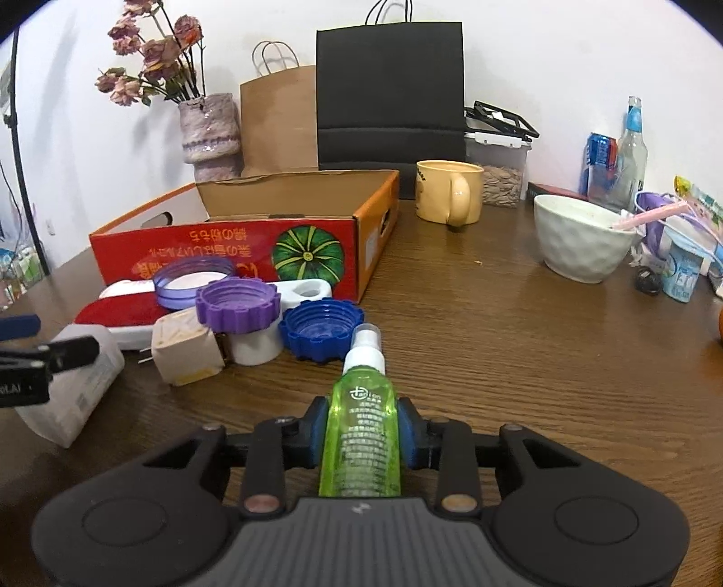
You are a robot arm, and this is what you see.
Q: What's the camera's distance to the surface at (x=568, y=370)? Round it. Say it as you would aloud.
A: Nineteen centimetres.
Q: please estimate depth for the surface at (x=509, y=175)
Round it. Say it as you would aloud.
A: Forty-eight centimetres.
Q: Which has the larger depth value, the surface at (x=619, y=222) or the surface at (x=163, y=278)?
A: The surface at (x=619, y=222).
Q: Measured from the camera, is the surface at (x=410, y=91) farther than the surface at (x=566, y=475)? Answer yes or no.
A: Yes.
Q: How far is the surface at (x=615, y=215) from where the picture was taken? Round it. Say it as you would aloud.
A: Twenty-nine centimetres.
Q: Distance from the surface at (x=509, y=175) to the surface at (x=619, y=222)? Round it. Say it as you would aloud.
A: Twenty-six centimetres.
